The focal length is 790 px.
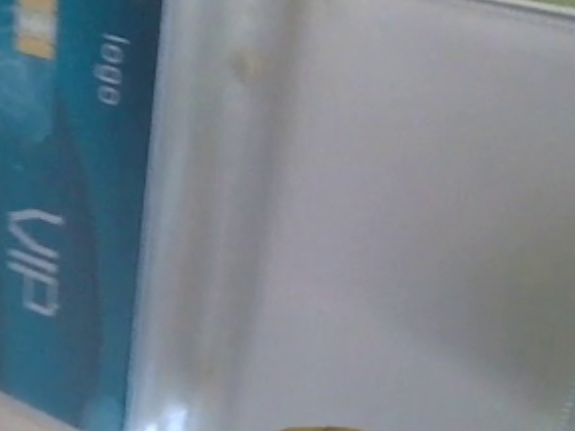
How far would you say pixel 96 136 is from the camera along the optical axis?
13.4 cm

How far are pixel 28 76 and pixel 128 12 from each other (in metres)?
0.025

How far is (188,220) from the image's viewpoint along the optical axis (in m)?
0.145

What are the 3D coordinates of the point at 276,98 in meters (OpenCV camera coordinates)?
(-0.002, -0.019, 0.130)

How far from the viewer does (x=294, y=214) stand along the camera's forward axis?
0.436 feet

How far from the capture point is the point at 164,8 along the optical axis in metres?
0.122

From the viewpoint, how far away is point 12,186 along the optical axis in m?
0.146

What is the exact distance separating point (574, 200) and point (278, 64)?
0.168 feet

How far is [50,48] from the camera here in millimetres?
134

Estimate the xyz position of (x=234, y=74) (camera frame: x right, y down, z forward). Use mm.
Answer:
(-9, -24, 133)

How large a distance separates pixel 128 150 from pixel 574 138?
70 mm

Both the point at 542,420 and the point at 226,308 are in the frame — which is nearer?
the point at 542,420

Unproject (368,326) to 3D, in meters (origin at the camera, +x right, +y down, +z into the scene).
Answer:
(0.013, 0.018, 0.131)

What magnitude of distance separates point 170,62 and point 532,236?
0.205 feet

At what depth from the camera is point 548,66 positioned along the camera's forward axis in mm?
109

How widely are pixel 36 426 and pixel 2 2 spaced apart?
0.309ft

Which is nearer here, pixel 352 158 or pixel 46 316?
pixel 352 158

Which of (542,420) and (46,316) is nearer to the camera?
(542,420)

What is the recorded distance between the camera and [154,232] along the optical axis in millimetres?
134

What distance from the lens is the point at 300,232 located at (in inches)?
5.23

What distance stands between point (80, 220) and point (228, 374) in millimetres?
40
